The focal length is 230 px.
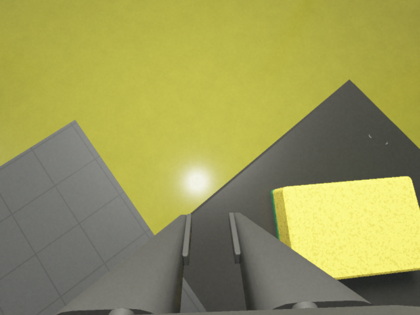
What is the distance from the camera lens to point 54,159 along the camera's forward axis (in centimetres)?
19.2

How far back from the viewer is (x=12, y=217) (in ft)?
0.593

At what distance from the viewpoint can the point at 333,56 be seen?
48.39 inches

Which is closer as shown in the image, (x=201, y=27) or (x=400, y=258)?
(x=400, y=258)

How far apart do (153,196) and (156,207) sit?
0.170ft

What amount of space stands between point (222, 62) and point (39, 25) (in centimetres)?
96.7

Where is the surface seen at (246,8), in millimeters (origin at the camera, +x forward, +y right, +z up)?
(1266, 202, 823)

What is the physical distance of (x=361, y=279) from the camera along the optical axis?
184mm

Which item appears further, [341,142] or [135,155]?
[135,155]

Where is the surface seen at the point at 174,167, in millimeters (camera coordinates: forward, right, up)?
(1059, -163, -47)

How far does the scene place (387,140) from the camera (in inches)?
8.32

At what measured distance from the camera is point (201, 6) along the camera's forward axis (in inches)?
49.37

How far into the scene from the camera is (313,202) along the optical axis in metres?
0.163

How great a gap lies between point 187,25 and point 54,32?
68.4 centimetres

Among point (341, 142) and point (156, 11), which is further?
point (156, 11)

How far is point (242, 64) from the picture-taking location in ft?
3.909

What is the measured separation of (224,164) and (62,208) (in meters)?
0.910
